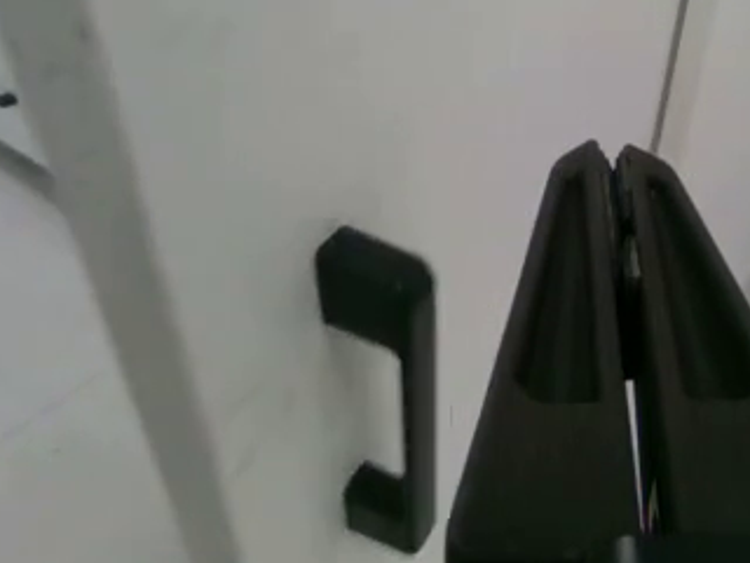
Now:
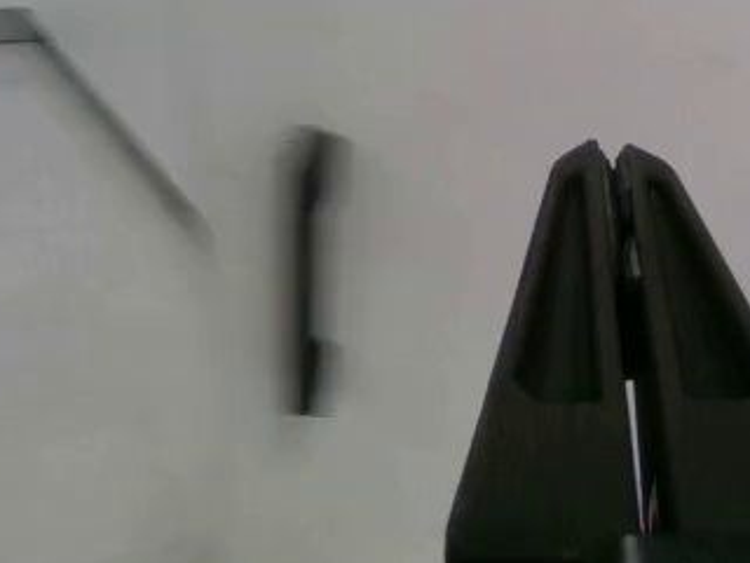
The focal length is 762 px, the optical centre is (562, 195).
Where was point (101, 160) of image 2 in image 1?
out of view
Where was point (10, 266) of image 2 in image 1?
out of view
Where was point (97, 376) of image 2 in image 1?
out of view
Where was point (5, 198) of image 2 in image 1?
out of view
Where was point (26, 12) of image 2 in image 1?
out of view
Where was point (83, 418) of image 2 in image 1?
out of view
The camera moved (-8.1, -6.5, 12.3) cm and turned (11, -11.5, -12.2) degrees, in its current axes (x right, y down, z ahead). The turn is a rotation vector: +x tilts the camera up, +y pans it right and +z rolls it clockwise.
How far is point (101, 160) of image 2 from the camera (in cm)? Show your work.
Same point in image 1: out of view, so can't triangulate
Depth ≈ 152.5 cm
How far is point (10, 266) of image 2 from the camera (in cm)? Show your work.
Same point in image 1: out of view, so can't triangulate
Depth ≈ 119.9 cm
